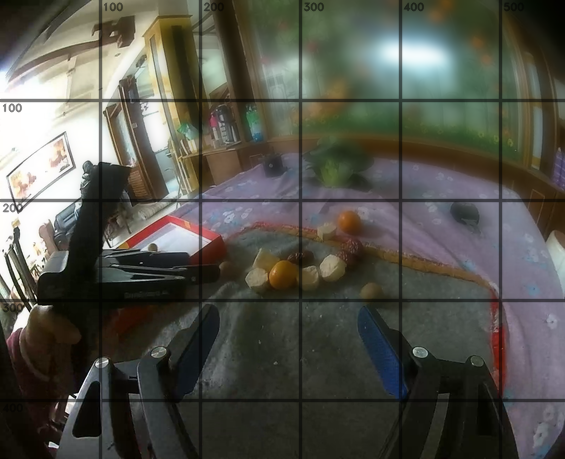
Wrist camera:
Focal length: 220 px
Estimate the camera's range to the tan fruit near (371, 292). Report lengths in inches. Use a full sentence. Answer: Judging by eye, the tan fruit near (371, 292) is 7.8 inches from the camera.
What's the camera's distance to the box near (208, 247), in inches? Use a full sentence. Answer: Judging by eye, the box near (208, 247) is 11.6 inches from the camera.
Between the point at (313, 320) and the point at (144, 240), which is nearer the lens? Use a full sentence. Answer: Between the point at (144, 240) and the point at (313, 320), the lens is nearest to the point at (313, 320).
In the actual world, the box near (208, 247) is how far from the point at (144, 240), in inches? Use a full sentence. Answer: The segment joining the box near (208, 247) and the point at (144, 240) has a length of 10.1 inches.
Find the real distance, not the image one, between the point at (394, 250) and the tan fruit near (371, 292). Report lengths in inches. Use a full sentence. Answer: The tan fruit near (371, 292) lies at a distance from the point at (394, 250) of about 3.5 inches.
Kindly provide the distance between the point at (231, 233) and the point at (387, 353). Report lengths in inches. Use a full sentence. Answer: The estimated distance from the point at (387, 353) to the point at (231, 233) is 13.6 inches.
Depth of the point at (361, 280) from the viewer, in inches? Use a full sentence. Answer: In this image, the depth of the point at (361, 280) is roughly 9.1 inches.
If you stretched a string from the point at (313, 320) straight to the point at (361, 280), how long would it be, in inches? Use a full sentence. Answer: The point at (313, 320) and the point at (361, 280) sit about 2.9 inches from each other.
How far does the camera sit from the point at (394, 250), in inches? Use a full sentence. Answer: Seen from the camera, the point at (394, 250) lies at a depth of 9.9 inches.
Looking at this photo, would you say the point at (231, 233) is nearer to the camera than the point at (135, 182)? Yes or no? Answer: Yes
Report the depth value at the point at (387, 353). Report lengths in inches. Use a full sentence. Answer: The estimated depth of the point at (387, 353) from the camera is 2.9 inches.
